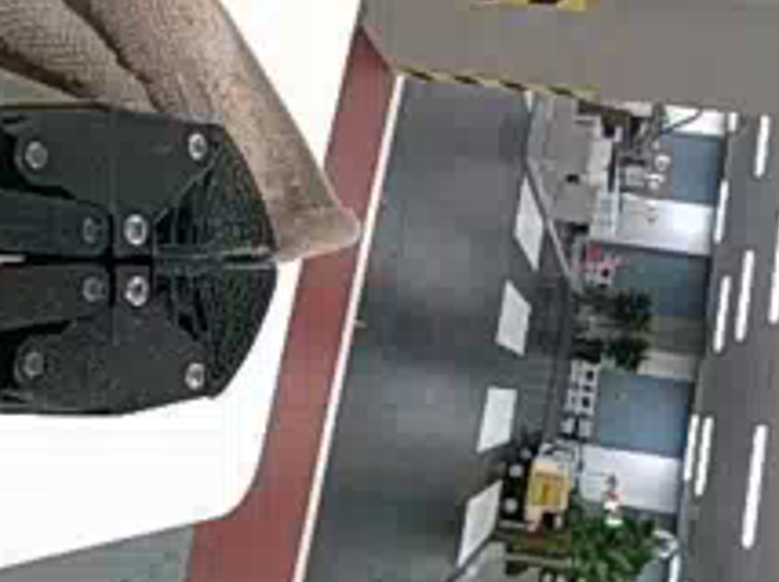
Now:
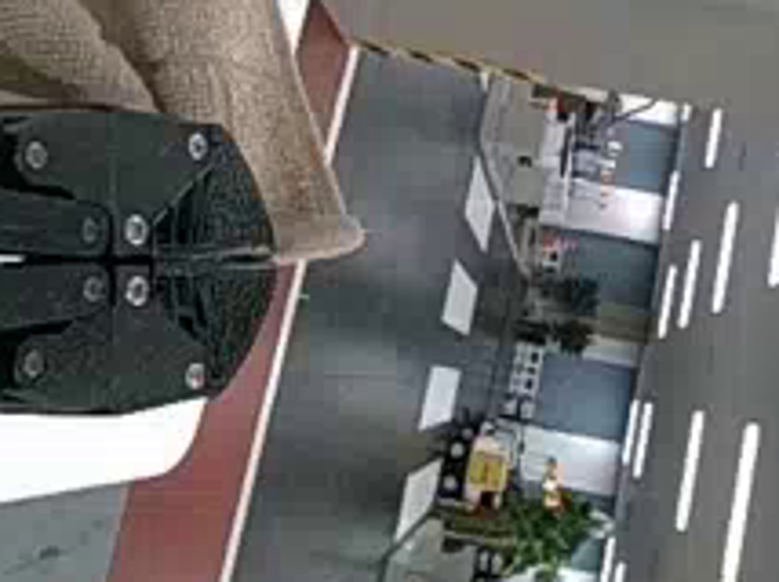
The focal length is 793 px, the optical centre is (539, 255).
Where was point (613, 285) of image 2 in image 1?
[666, 299]
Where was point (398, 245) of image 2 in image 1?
[449, 267]
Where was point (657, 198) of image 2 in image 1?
[707, 209]
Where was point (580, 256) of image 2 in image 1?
[631, 271]
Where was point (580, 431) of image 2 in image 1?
[639, 448]
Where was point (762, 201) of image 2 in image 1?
out of view
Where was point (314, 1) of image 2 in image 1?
[359, 33]
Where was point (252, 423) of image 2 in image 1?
[314, 455]
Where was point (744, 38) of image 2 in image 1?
out of view
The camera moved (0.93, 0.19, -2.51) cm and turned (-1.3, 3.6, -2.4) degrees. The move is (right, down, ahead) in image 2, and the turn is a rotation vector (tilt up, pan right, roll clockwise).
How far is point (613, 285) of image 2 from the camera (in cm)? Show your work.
In image 1: (666, 299)
Lens distortion: small
Corrected for the turn = (666, 299) rotated by (1.3, -3.6, 2.4) degrees = (614, 285)
Parallax in x = 614 − 613 = 1 px, too small to triangulate
Depth by eye ≈ 1496.9 cm
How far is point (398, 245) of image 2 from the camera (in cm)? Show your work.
In image 1: (449, 267)
Lens distortion: small
Corrected for the turn = (449, 267) rotated by (1.3, -3.6, 2.4) degrees = (398, 244)
Parallax in y = 244 − 245 = -1 px, too small to triangulate
Depth by eye ≈ 462.9 cm
